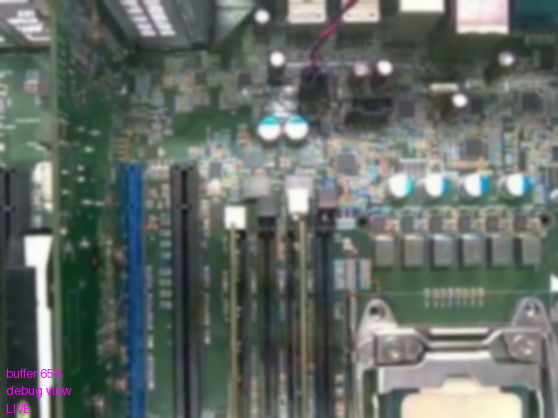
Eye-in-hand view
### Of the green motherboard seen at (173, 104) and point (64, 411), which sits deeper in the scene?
the green motherboard seen at (173, 104)

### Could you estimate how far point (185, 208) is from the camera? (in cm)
20.0 centimetres

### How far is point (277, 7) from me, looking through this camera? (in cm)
20.3 centimetres

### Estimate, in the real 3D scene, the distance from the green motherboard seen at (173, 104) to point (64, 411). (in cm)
11.5 centimetres

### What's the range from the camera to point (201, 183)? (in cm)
20.6 centimetres

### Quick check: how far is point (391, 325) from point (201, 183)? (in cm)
8.5 centimetres

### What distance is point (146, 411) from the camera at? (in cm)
20.2 centimetres

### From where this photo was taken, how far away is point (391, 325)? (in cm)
20.2 centimetres

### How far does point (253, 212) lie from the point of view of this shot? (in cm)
20.4 centimetres

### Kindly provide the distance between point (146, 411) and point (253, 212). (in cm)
8.2 centimetres

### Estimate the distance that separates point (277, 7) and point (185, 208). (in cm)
7.7 centimetres

